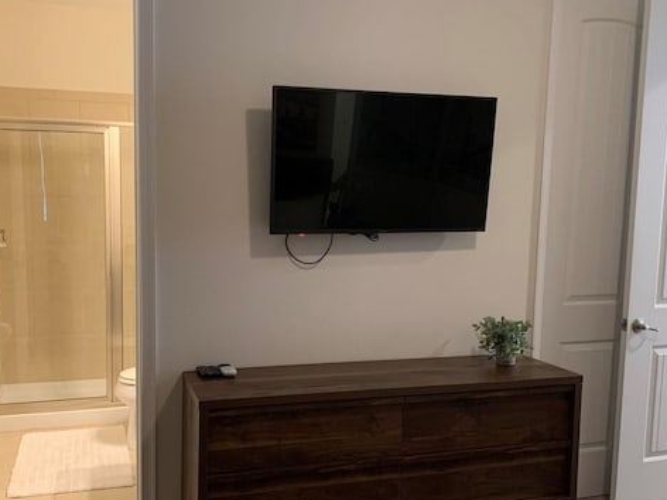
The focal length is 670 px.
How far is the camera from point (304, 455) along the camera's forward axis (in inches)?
89.6

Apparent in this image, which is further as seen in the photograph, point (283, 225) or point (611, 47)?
point (611, 47)

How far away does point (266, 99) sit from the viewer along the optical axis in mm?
2517

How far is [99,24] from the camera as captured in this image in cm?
403

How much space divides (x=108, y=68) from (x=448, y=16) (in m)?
2.29

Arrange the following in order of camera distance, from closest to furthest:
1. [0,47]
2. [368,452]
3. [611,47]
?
[368,452] < [611,47] < [0,47]

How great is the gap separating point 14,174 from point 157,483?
2308 millimetres

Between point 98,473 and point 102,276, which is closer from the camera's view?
point 98,473

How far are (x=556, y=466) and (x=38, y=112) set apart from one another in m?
3.40

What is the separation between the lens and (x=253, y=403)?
2201mm

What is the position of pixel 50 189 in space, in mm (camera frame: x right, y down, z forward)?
(-1738, -368, 4020)

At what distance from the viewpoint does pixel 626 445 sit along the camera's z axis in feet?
9.97

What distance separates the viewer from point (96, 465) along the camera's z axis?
3447mm

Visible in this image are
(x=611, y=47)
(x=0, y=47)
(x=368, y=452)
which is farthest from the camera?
(x=0, y=47)

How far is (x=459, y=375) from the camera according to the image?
2.56m

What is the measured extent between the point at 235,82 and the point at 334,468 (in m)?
1.44

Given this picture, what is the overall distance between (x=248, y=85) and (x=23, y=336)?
2519 millimetres

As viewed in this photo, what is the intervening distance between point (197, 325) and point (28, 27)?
2.47 meters

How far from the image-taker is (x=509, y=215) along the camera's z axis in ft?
9.57

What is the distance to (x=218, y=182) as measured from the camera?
2.49m

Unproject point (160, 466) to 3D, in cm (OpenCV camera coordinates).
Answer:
(-67, 85, 256)

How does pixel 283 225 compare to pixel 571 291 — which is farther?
pixel 571 291

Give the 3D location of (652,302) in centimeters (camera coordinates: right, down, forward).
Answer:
(142, 24, 301)
